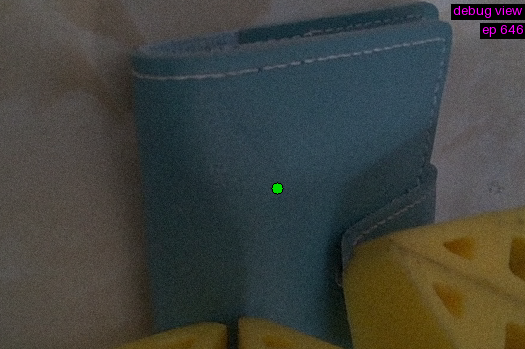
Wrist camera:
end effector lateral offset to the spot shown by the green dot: 1 cm right.
